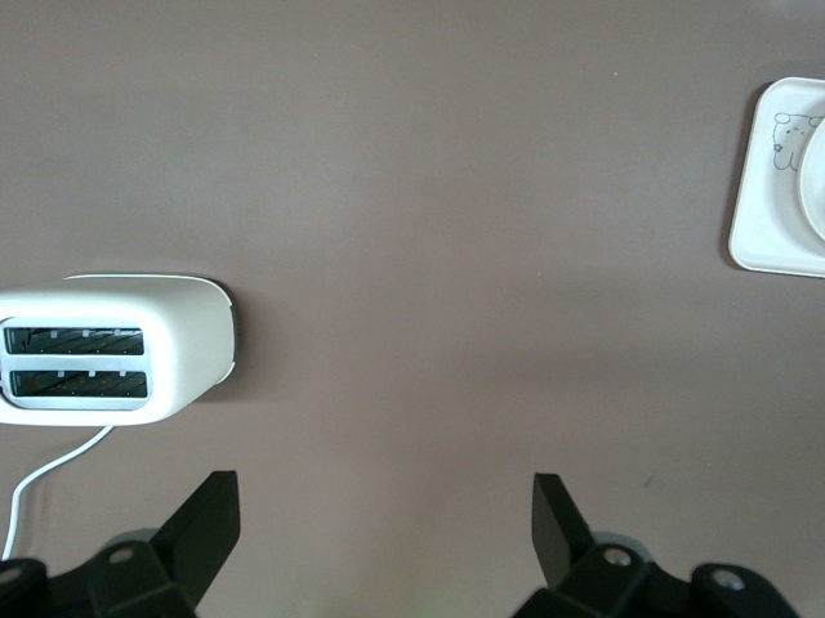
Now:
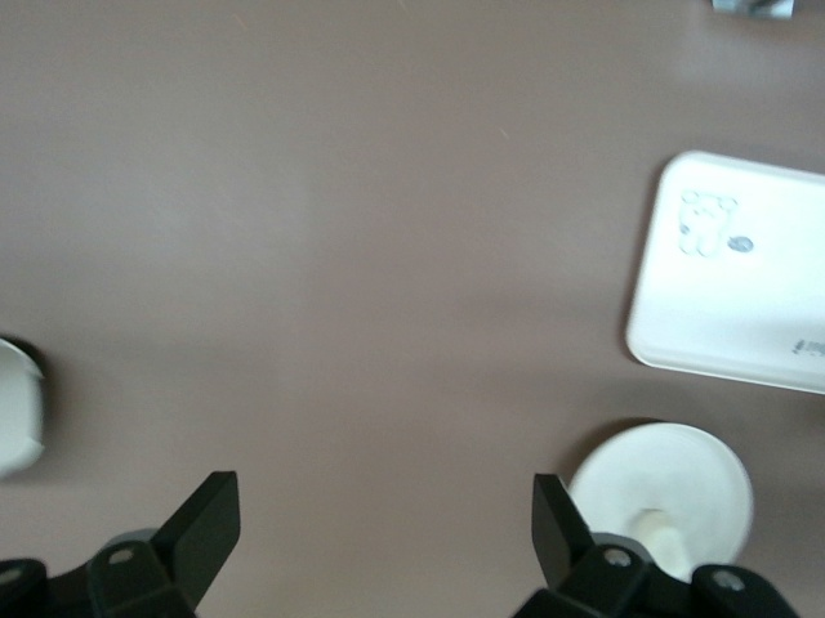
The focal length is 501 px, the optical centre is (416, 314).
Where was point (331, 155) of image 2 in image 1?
[470, 103]
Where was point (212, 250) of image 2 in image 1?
[370, 192]
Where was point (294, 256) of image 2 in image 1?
[440, 193]
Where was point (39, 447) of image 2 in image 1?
[233, 366]
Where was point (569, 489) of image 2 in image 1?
[680, 384]
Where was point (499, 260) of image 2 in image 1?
[615, 186]
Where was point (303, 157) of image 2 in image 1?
[446, 106]
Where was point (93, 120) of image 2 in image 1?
[268, 86]
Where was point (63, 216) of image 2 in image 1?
[246, 171]
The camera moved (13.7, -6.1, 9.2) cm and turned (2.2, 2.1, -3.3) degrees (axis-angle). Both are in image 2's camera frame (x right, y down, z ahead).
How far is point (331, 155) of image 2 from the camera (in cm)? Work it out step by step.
In image 1: (470, 103)
Lens distortion: small
Without the rotation = (470, 103) rotated by (-2.2, -2.1, 3.3) degrees = (462, 129)
Parallax in x = 462 − 331 = 131 px
Pixels from centre = 462 − 416 = 46 px
Depth = (focal length × move right − pixels from centre × move ahead) ÷ parallax = (501 × 13.7 − 46 × 9.2) ÷ 131 = (6863.7 − 423.2) ÷ 131 = 6440.5 ÷ 131 = 49.2 cm
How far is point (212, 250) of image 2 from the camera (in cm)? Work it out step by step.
In image 1: (370, 192)
Lens distortion: small
Without the rotation = (370, 192) rotated by (-2.2, -2.1, 3.3) degrees = (358, 209)
Parallax in x = 358 − 212 = 146 px
Pixels from centre = 358 − 416 = -58 px
Depth = (focal length × move right − pixels from centre × move ahead) ÷ parallax = (501 × 13.7 − (-58) × 9.2) ÷ 146 = (6863.7 − (-533.6)) ÷ 146 = 7397.3 ÷ 146 = 50.7 cm
